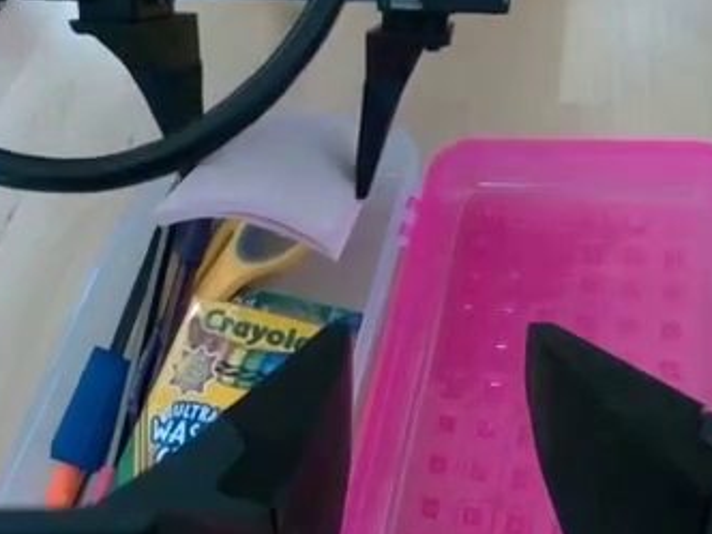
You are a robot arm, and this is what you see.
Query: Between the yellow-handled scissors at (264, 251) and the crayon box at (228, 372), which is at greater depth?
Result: the yellow-handled scissors
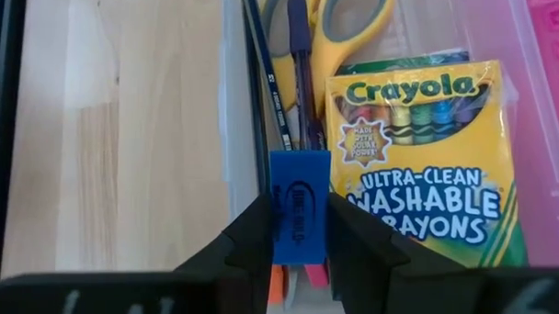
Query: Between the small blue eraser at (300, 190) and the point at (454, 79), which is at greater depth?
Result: the point at (454, 79)
